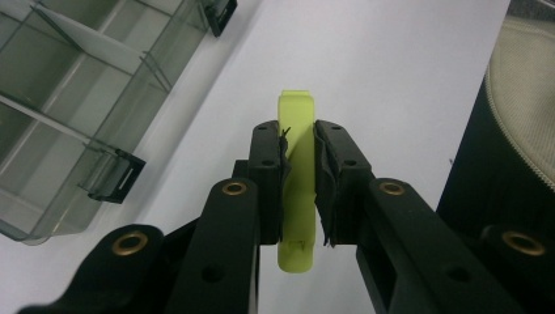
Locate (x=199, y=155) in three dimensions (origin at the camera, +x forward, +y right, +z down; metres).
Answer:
(0.172, -0.047, -0.001)

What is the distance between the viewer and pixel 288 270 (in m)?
0.10

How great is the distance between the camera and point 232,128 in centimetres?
17.7

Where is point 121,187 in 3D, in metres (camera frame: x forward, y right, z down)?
(0.150, -0.083, 0.016)

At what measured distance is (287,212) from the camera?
93mm

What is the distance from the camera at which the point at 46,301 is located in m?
0.15

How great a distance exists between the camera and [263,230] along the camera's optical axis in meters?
0.08

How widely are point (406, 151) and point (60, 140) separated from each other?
0.21 m

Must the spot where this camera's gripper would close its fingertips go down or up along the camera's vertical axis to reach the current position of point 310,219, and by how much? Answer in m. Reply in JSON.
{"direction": "down", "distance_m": 0.025}

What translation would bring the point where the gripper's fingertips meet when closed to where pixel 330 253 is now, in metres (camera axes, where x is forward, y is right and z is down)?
(0.056, 0.026, 0.060)

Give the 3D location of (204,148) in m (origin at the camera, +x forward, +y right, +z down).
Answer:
(0.173, -0.044, -0.005)

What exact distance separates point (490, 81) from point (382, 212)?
194 mm

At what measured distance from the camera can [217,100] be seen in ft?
0.59

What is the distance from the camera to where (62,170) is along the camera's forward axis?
0.17 metres

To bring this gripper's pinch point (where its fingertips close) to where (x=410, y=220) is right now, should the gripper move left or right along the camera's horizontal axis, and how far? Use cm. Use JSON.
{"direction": "right", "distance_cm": 2.3}

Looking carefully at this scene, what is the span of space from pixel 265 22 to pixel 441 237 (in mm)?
181

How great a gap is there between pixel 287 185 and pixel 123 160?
96 mm

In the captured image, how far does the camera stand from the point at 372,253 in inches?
2.82

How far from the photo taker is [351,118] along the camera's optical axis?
0.18m

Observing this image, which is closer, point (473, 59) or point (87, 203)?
point (87, 203)

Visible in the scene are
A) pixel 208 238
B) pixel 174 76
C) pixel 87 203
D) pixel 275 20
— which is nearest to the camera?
pixel 208 238

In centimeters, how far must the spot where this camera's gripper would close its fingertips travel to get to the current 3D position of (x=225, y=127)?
7.9

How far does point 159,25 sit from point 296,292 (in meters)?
0.19

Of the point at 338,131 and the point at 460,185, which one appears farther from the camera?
the point at 460,185

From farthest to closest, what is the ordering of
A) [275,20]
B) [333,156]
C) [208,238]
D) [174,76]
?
[275,20] > [174,76] > [333,156] > [208,238]

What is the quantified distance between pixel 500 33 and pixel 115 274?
0.893 ft

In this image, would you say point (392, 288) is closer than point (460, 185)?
Yes
